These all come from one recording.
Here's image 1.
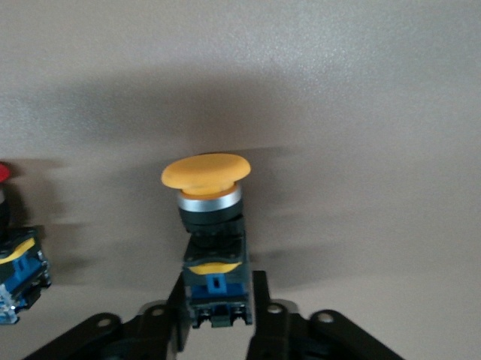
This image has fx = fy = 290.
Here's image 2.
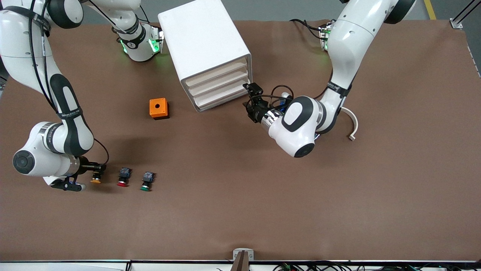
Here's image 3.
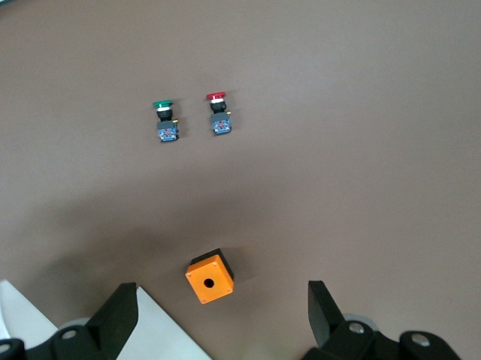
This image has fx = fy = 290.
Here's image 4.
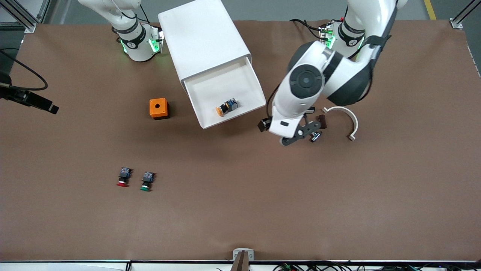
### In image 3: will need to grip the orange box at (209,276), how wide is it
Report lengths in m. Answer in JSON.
{"value_m": 0.084}

